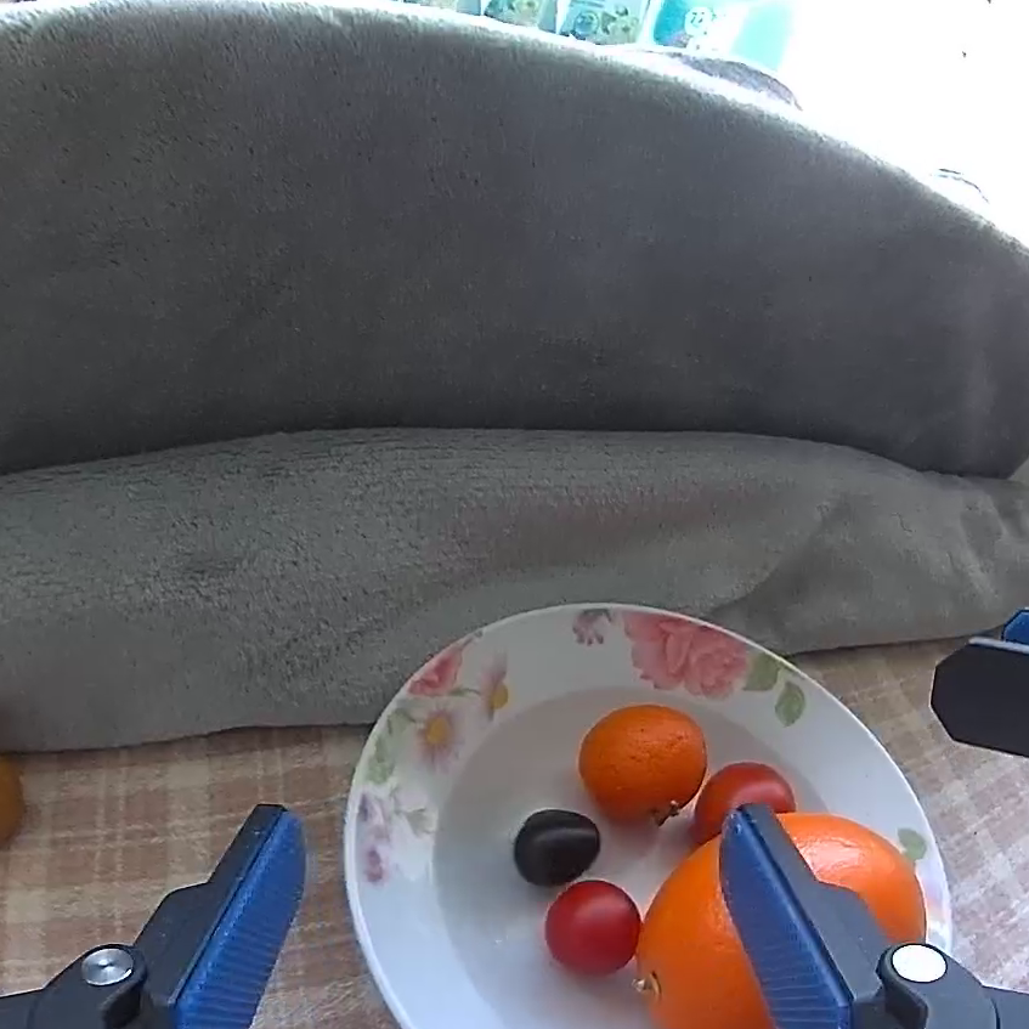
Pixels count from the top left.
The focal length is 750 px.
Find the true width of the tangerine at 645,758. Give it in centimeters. Just about 3.7 cm.
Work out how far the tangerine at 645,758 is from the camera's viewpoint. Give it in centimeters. Roughly 20.4 cm.
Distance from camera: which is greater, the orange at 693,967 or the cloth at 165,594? The cloth is farther.
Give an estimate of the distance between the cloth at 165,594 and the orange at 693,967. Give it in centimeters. About 15.8 cm apart.
